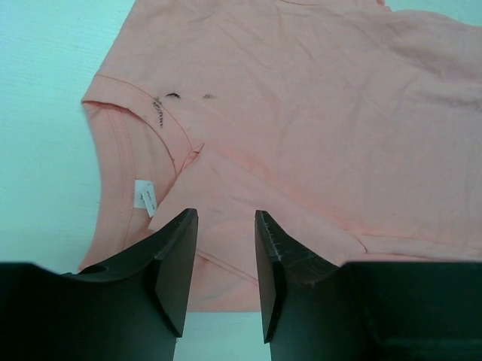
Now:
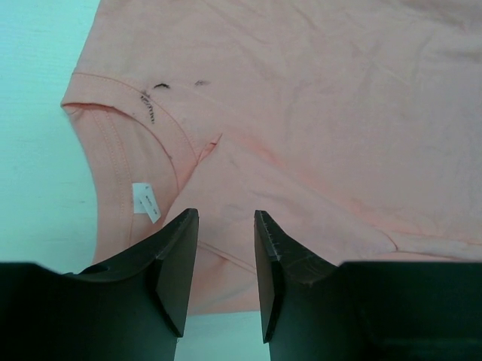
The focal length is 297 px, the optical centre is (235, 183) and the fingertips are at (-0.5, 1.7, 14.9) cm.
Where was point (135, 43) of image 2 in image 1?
[154, 55]
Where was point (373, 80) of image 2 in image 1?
[360, 111]
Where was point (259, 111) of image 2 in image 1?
[257, 128]
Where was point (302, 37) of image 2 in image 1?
[301, 67]
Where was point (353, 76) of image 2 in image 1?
[343, 106]
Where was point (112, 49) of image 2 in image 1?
[133, 58]
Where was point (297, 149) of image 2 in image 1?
[287, 165]
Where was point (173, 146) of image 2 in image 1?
[177, 150]
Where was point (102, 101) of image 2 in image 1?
[118, 102]
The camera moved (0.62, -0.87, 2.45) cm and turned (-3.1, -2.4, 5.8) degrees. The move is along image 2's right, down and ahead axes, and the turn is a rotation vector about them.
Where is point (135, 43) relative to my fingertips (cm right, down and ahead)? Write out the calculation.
Match in image 1: (154, 55)
Lens distortion: small
Corrected for the turn = (154, 55) rotated by (3.1, 2.4, -5.8) degrees = (152, 46)
Parallax in x = 152 − 135 = 17 px
Pixels from centre = 152 − 235 = -83 px
Depth = (focal length × move right − pixels from centre × move ahead) ÷ parallax = (297 × 0.62 − (-83) × 2.45) ÷ 17 = (184.14 − (-203.35)) ÷ 17 = 387.49 ÷ 17 = 22.8 cm
Right of the camera ≈ -7.7 cm
Down from the camera ≈ -10.9 cm
From the fingertips = (right, down, depth) − fingertips = (-7.7, -10.9, 22.8) − (-0.5, 1.7, 14.9) = (-7.2, -12.6, 7.9) cm
If I closed now, would that point be between the fingertips? no
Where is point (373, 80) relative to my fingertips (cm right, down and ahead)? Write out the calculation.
Match in image 1: (360, 111)
Lens distortion: small
Corrected for the turn = (360, 111) rotated by (3.1, 2.4, -5.8) degrees = (368, 79)
Parallax in x = 368 − 373 = -5 px, too small to triangulate
Depth by eye ≈ 27.7 cm
Right of the camera ≈ 13.0 cm
Down from the camera ≈ -9.8 cm
From the fingertips = (right, down, depth) − fingertips = (13.0, -9.8, 27.7) − (-0.5, 1.7, 14.9) = (13.5, -11.5, 12.8) cm
If I closed now, would that point be between the fingertips? no
